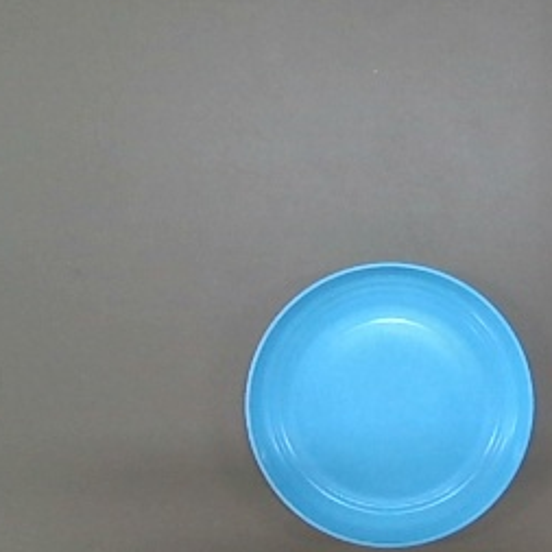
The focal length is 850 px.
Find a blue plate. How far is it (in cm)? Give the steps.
Pixel: (391, 389)
Edges: (247, 405), (533, 405)
Size in the image = 533 - 247 = 286 px
Physical size ≈ 19.6 cm
Depth = focal length · physical size / size in the image = 850 · 19.6 / 286 = 58.3 cm
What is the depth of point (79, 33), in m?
0.583
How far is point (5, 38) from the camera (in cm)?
58.2
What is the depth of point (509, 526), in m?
0.612
